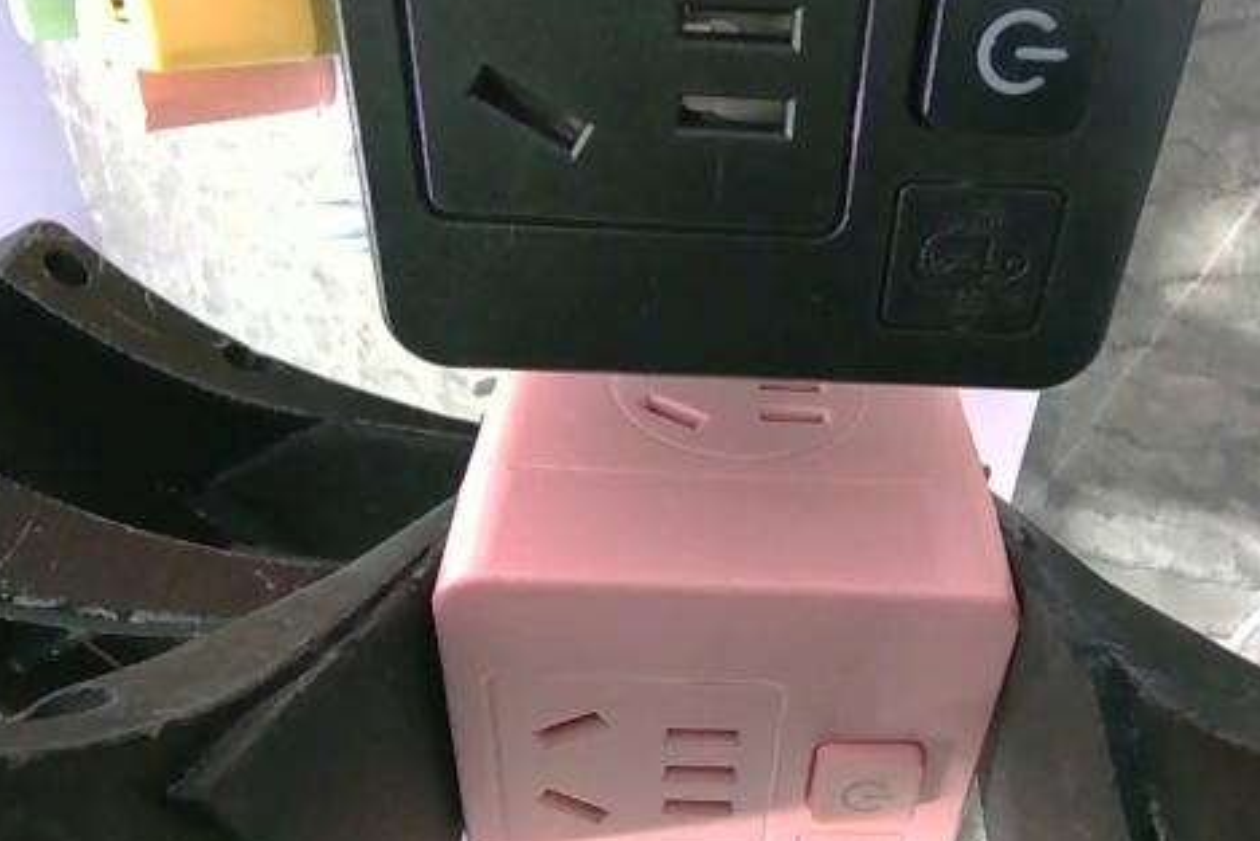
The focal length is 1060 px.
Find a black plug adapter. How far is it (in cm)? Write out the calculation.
Location: (767, 55)
Edge pixels: (350, 63), (1180, 63)
Size in pixels = 1180 - 350 = 830 px
Physical size ≈ 6.3 cm
Distance from the camera = focal length · physical size / size in pixels = 1060 · 6.3 / 830 = 8.0 cm
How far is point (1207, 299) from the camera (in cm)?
15.9
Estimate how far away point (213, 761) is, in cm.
6.9
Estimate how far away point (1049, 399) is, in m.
0.19
